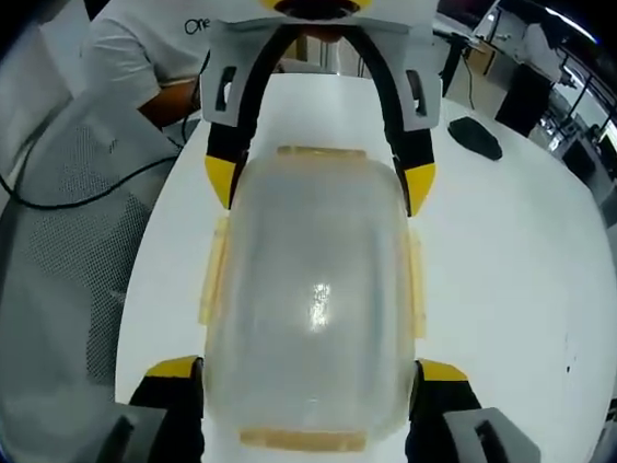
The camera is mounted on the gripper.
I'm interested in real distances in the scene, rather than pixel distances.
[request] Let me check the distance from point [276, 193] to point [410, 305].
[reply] roughly 0.125 m
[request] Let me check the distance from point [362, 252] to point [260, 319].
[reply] roughly 0.082 m
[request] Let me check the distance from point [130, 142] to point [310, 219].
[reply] roughly 0.249 m
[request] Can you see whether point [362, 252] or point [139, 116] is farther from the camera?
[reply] point [139, 116]
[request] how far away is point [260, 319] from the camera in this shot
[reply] roughly 0.137 m
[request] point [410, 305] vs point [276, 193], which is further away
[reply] point [276, 193]
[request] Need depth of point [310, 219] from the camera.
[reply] roughly 0.165 m
